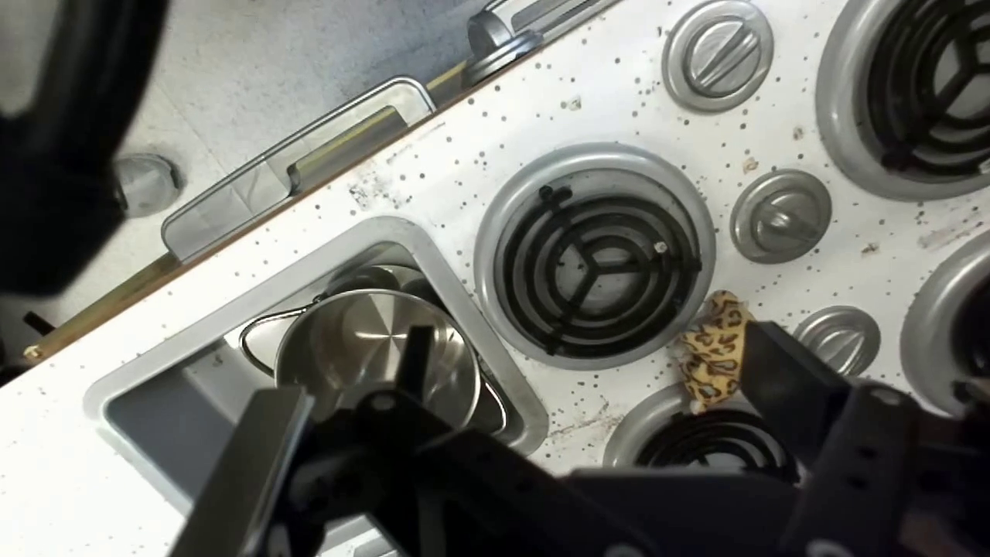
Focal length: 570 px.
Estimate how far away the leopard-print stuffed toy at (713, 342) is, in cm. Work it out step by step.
Real size ≈ 7.3 cm
Edge pixels: (698, 412), (725, 291)
Size in the image = √((725 − 698)² + (412 − 291)²) = 124 px
Depth = focal length × real size / size in the image = 570 × 7.3 / 124 = 33.6 cm
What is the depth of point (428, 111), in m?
0.441
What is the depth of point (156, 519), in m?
0.397
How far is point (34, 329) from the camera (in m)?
0.961
